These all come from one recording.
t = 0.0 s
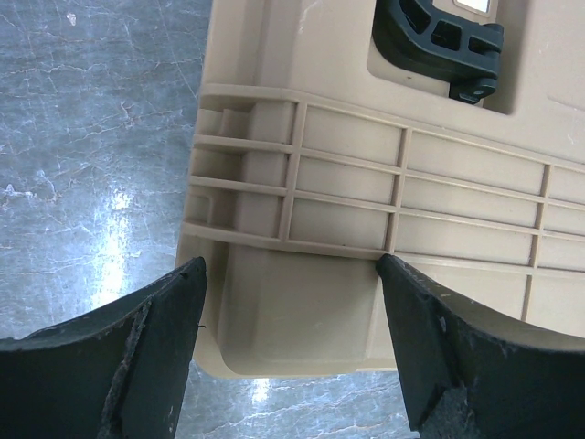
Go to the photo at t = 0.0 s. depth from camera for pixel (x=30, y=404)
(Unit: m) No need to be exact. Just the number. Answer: 0.06
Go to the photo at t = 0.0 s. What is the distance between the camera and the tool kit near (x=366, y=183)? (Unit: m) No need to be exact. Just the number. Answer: 0.14
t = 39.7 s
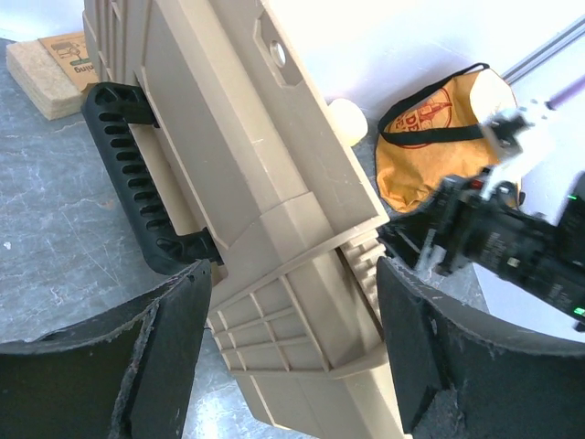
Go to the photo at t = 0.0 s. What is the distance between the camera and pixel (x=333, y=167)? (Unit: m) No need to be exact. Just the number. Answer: 0.14
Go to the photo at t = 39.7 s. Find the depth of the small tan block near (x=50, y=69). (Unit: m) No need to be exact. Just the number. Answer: 0.50
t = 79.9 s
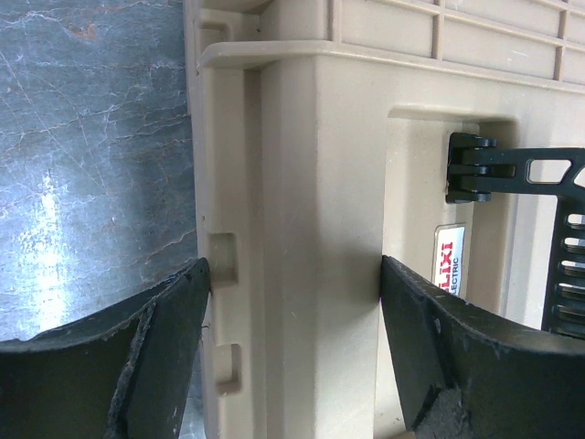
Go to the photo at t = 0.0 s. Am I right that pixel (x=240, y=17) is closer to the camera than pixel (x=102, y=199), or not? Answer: Yes
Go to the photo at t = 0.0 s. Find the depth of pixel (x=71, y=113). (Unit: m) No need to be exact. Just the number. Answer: 0.30
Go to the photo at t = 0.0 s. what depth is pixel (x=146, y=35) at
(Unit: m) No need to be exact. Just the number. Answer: 0.31
